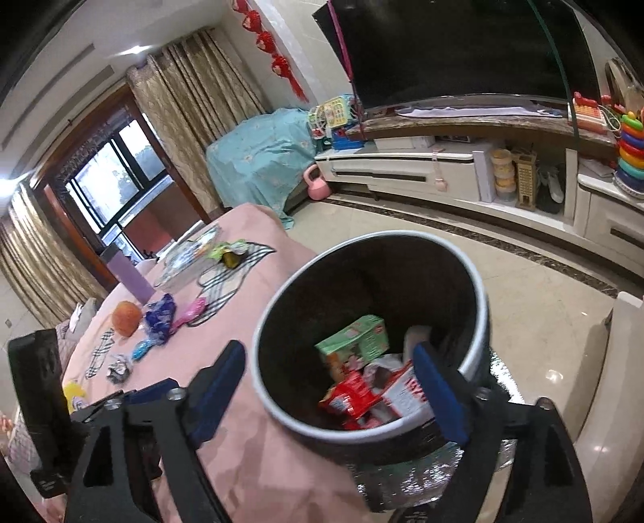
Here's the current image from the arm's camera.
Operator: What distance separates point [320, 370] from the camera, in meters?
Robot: Somewhere near 0.279 m.
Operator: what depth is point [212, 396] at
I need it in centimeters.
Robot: 7.2 cm from the camera.
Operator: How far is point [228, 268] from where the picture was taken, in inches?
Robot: 15.8 in.
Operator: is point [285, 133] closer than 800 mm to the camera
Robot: no
